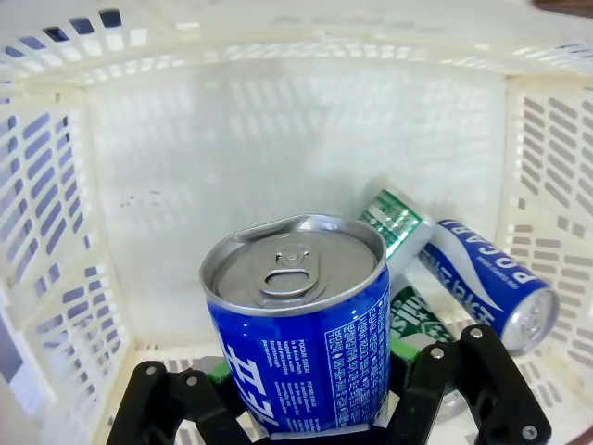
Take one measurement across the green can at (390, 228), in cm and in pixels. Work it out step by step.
Actual span ≈ 5.1 cm
Endpoints: (367, 208), (419, 252)
Span in pixels = √((419 - 367)² + (252 - 208)²) = 68 px
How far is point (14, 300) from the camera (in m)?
0.127
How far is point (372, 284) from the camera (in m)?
0.089
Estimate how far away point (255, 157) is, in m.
0.247
